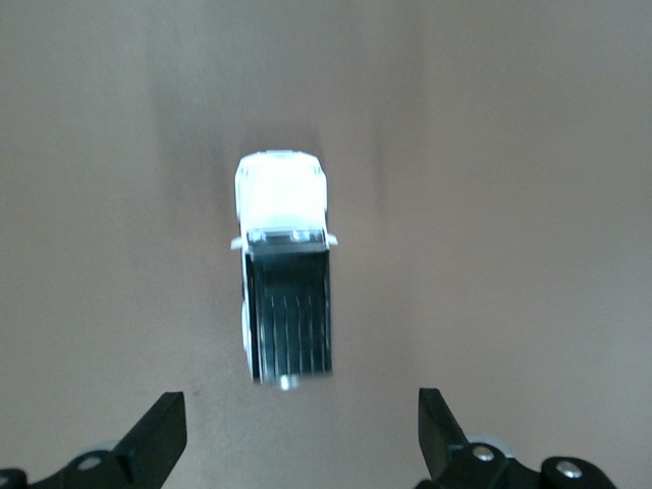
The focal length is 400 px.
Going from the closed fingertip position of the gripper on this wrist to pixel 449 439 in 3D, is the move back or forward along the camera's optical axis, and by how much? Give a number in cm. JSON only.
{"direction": "back", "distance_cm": 5.0}

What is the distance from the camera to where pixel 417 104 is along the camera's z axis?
248mm

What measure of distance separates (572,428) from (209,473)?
0.911 feet

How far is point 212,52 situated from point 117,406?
0.716 ft

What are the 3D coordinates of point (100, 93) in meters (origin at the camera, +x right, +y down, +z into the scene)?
(-0.125, -0.085, 0.213)

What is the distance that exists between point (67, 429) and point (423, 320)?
234 mm

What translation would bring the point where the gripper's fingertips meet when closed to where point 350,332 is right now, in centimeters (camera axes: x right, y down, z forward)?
(2.5, -0.7, 9.8)

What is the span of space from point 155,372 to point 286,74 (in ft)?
0.645

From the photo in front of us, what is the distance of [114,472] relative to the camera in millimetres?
99

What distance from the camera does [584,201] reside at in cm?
28.3

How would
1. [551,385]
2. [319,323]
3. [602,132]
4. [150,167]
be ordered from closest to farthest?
[319,323], [150,167], [602,132], [551,385]

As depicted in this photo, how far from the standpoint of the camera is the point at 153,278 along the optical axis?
0.233 m

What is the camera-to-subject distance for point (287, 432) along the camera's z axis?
265mm

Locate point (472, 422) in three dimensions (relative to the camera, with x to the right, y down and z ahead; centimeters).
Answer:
(10.7, 12.9, 29.2)

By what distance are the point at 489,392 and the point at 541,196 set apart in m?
0.148

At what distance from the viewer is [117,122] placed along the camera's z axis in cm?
21.7

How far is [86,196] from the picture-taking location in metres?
0.220

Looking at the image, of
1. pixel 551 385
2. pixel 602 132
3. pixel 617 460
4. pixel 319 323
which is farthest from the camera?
pixel 617 460

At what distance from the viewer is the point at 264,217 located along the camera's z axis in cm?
19.6

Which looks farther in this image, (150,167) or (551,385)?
(551,385)

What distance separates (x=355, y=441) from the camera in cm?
27.6

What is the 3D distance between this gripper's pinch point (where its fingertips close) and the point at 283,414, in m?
0.111

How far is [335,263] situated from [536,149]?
15.9 cm

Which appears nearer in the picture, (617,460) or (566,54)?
(566,54)

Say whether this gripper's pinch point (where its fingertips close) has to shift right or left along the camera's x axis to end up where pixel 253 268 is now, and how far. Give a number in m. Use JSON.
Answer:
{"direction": "left", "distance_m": 0.025}

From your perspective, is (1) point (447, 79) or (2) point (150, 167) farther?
(1) point (447, 79)

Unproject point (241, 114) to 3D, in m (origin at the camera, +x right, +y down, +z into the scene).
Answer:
(-0.051, -0.078, 0.229)
